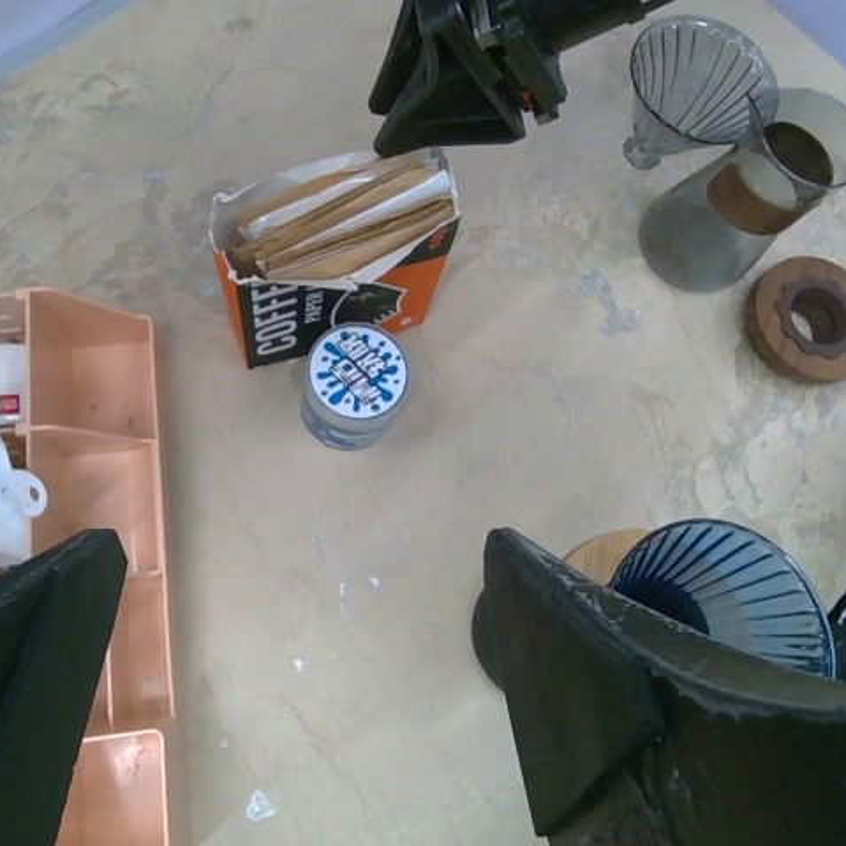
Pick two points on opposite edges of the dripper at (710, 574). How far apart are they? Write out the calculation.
Real size ≈ 8.2 cm
Endpoints: (641, 541), (830, 632)
Size in the image = √((830 - 641)² + (632 - 541)²) = 210 px
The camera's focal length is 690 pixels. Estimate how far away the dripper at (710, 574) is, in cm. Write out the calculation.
Depth = focal length · real size / size in the image = 690 · 8.2 / 210 = 26.9 cm
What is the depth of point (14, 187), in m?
0.503
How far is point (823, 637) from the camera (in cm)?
26.9
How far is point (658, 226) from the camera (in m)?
0.519
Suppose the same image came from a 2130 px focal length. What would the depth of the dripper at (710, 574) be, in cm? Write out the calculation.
Depth = focal length · real size / size in the image = 2130 · 8.2 / 210 = 83.2 cm
